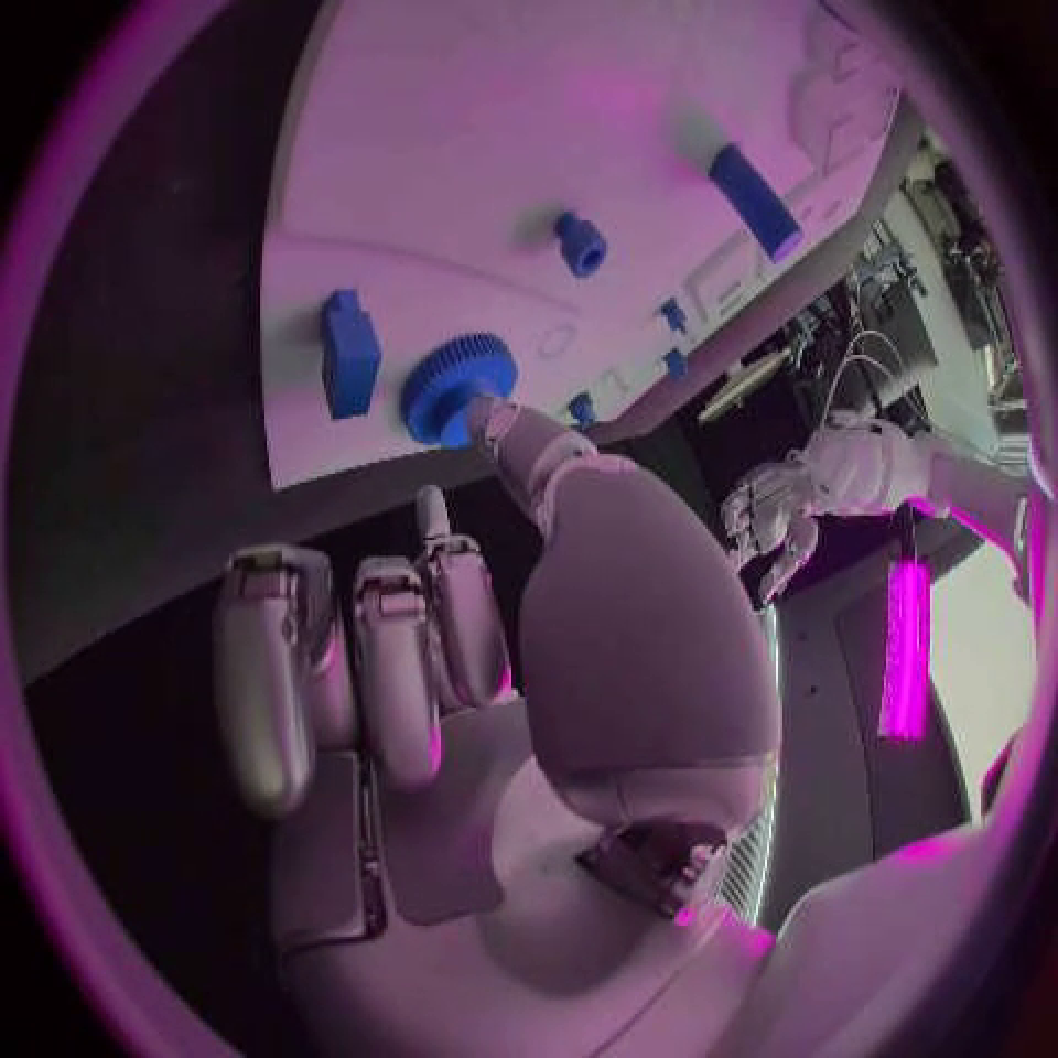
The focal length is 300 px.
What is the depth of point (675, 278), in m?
0.153
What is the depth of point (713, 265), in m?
0.144
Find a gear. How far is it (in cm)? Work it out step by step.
Location: (457, 391)
Edge pixels: (412, 436), (499, 340)
Apparent span = √((499 − 412)² + (436 − 340)²) = 130 px
Real span ≈ 5.4 cm
Distance = focal length × real span / apparent span = 300 × 5.4 / 130 = 12.5 cm
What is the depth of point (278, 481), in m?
0.118
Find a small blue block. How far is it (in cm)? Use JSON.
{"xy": [351, 355], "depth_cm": 6.6}
